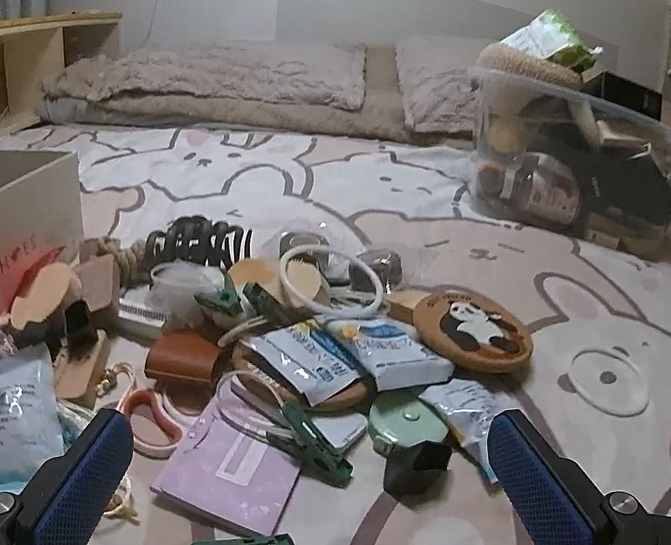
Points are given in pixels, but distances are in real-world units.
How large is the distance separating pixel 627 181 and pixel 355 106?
0.59m

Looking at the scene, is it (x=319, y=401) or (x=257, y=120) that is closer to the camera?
(x=319, y=401)

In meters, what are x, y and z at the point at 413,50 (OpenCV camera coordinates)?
(0.219, -0.612, 1.031)

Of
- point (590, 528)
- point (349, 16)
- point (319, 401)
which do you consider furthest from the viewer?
point (349, 16)

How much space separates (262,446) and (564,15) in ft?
4.93

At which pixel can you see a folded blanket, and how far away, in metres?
(213, 84), 0.874 metres

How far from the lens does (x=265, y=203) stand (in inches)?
20.97

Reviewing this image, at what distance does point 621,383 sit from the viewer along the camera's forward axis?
278 mm

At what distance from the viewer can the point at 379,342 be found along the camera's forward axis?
0.27 m

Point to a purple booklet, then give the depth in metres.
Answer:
[232,470], 0.198 metres

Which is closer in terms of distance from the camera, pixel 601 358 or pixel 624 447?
pixel 624 447

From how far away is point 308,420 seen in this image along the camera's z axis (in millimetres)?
210

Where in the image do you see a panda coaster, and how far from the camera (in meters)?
(472,330), 0.294 meters

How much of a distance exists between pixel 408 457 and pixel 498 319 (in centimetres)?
15.9

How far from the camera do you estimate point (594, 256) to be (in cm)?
48.9

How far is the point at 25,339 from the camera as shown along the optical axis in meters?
0.23

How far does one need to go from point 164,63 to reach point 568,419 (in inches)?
40.47

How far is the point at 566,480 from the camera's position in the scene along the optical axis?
0.236 feet

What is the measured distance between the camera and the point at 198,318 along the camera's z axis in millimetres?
301

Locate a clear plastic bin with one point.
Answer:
(576, 169)

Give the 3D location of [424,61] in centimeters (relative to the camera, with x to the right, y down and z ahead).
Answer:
(23.7, -55.0, 98.2)
